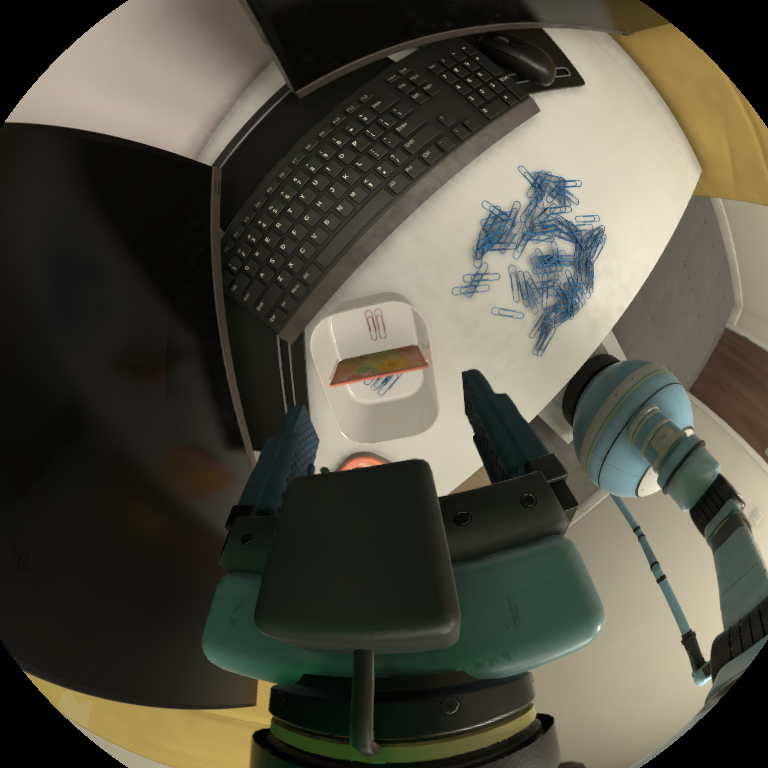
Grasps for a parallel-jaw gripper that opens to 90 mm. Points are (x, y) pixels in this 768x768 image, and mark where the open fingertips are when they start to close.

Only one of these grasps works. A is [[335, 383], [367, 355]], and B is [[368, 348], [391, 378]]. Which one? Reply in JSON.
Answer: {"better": "B", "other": "slips"}

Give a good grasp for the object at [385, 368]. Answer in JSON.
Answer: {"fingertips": [[373, 342], [376, 385]]}

